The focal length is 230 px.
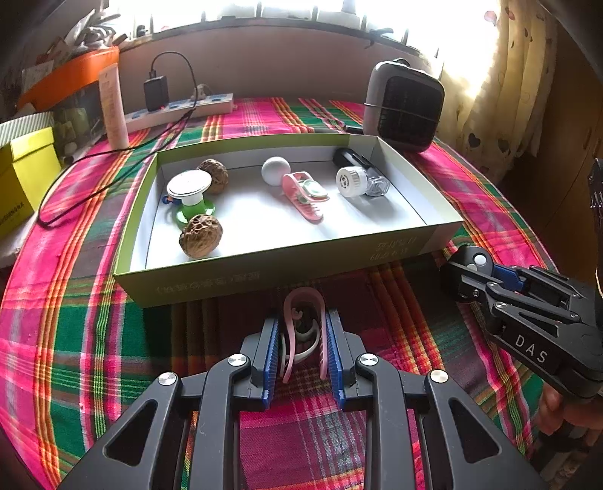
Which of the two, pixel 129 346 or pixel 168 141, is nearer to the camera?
pixel 129 346

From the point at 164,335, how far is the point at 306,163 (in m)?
0.211

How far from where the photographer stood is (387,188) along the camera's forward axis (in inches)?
8.23

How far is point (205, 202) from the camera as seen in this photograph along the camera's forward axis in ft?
0.578

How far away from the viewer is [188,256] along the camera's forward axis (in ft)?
0.479

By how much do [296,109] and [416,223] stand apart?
340 millimetres

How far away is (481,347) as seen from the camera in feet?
0.405

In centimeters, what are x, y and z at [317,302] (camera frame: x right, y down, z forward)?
(0.9, 2.4, 11.9)

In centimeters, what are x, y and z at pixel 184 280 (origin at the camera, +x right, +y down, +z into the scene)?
(-6.0, 1.3, 10.8)

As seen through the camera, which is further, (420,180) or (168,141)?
(168,141)

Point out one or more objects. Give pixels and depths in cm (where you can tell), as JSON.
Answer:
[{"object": "cream tube", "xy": [113, 107]}, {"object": "green box", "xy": [211, 283], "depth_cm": 11.7}, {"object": "white ball", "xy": [276, 170], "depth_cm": 19.1}, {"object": "power strip", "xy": [181, 111], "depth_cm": 31.6}, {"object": "pink comb-like clip", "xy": [305, 195], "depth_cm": 17.0}, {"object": "white-and-green suction toy", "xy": [189, 192], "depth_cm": 14.2}]

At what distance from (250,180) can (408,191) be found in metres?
0.156

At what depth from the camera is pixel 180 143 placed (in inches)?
10.24

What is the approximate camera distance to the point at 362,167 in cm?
20.6

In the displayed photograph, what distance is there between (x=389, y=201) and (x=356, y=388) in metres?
0.185

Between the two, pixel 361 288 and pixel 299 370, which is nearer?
pixel 299 370

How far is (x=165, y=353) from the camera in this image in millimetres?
107

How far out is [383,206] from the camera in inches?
8.04
